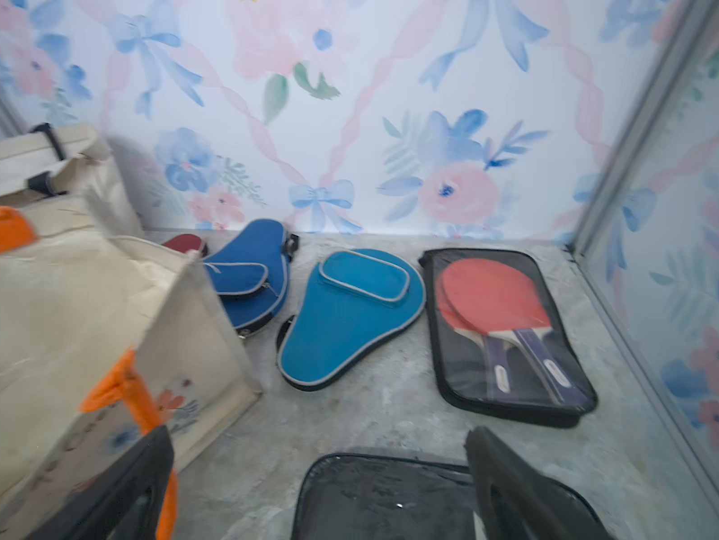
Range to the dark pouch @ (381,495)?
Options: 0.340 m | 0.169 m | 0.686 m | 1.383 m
0.340 m
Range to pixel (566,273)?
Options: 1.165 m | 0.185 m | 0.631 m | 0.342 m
0.631 m
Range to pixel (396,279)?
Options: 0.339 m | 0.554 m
0.554 m
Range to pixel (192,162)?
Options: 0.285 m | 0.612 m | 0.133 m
0.612 m
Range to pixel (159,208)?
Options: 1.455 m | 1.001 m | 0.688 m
0.688 m
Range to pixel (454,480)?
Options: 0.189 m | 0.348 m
0.348 m
